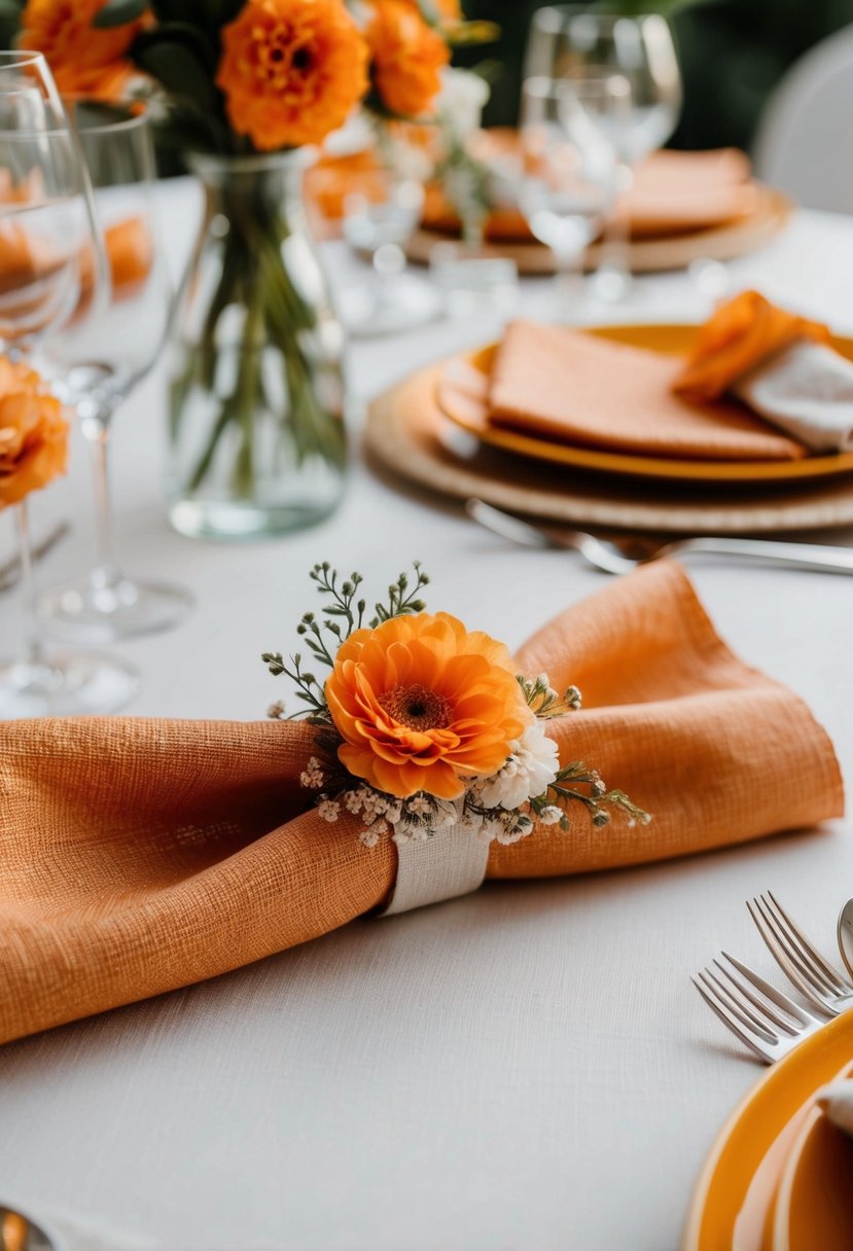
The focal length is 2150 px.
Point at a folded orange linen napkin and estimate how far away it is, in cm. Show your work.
Location: (619, 399)
Opposite edges: (494, 364), (805, 455)
Apparent size = √((805 - 494)² + (455 - 364)²) = 324 px
Real size ≈ 14.2 cm
Distance from the camera = focal length × real size / apparent size = 2150 × 14.2 / 324 = 94.2 cm
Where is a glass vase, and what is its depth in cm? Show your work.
Location: (255, 360)
Opposite edges: (255, 157), (255, 537)
Apparent size = 537 - 157 = 380 px
Real size ≈ 15.8 cm
Distance from the camera = focal length × real size / apparent size = 2150 × 15.8 / 380 = 89.4 cm
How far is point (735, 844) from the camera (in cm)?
67.8
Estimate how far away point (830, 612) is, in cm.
81.9
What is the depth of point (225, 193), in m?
0.880
